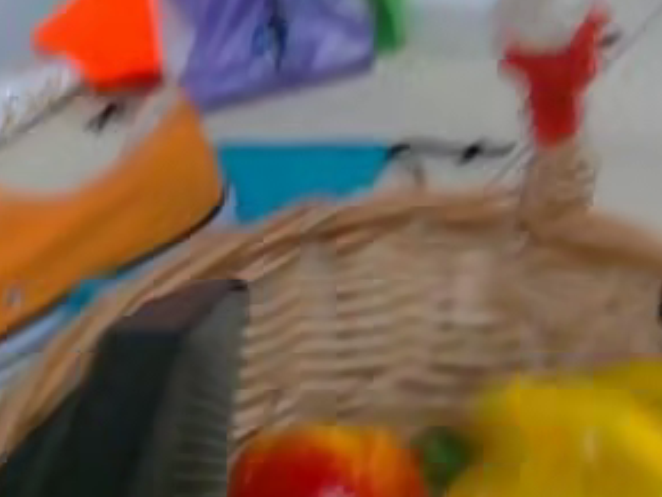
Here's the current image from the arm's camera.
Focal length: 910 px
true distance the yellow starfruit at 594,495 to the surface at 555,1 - 4.5 in
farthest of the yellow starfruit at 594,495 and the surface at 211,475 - the yellow starfruit at 594,495
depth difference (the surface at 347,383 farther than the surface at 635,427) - 3.2 in
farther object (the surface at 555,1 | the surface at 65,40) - the surface at 65,40
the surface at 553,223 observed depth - 9.6 in
